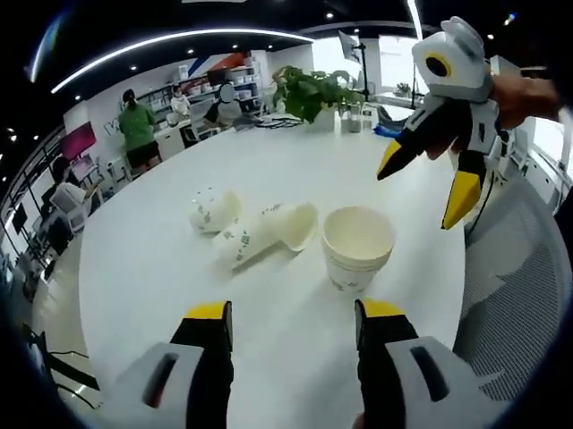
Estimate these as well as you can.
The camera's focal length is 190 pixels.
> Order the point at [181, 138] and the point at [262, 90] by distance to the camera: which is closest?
I'd say the point at [181, 138].
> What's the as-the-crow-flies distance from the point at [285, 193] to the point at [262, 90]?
Looks like 606 cm.
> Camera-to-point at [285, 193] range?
About 42 cm.
